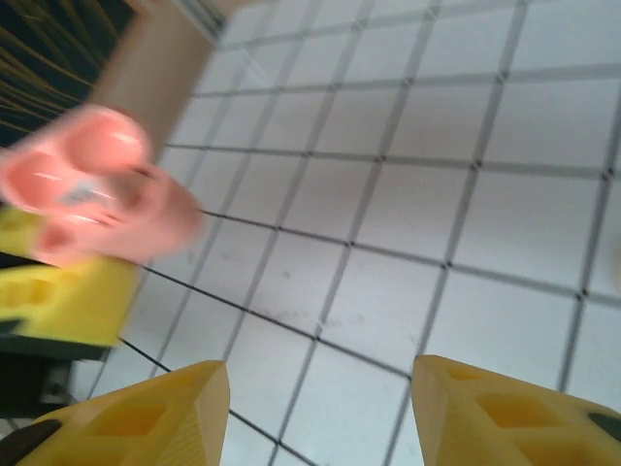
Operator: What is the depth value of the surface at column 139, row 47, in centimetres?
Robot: It's roughly 66.4 cm from the lens.
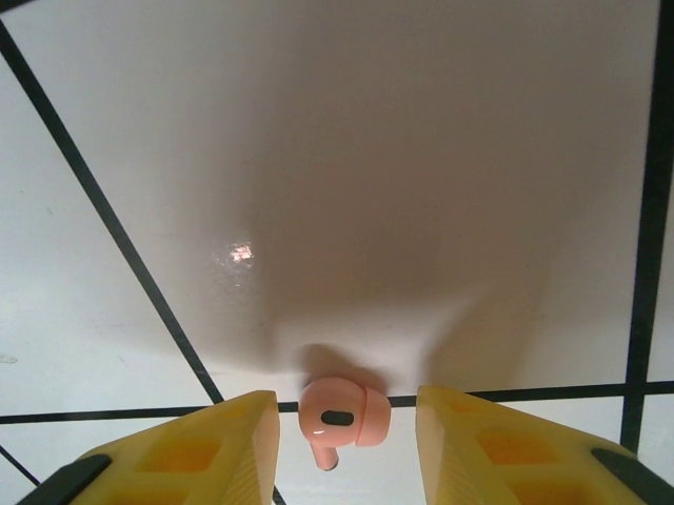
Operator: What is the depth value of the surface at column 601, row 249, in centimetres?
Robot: It's roughly 7.3 cm from the lens.
